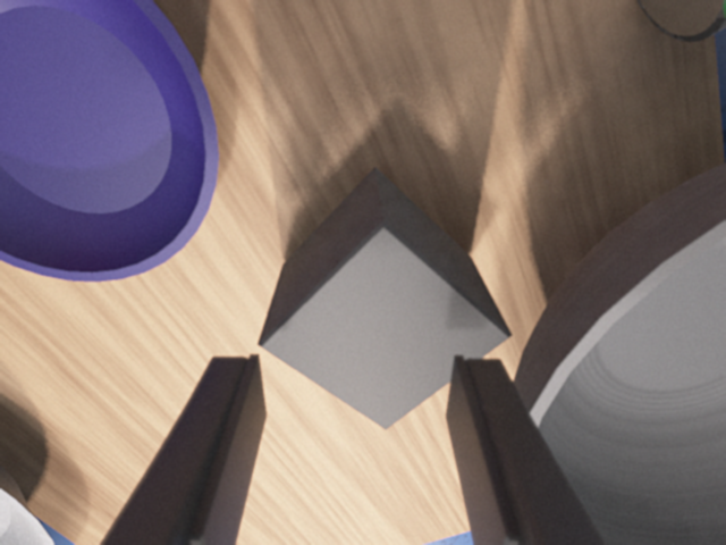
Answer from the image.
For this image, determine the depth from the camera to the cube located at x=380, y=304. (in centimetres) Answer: 9.4 cm
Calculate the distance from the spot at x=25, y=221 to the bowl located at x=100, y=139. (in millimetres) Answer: 32 mm
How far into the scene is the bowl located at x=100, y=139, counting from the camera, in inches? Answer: 4.4 in
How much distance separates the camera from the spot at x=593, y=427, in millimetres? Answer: 156 mm
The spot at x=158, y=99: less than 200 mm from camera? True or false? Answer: True
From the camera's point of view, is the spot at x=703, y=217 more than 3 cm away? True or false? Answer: True
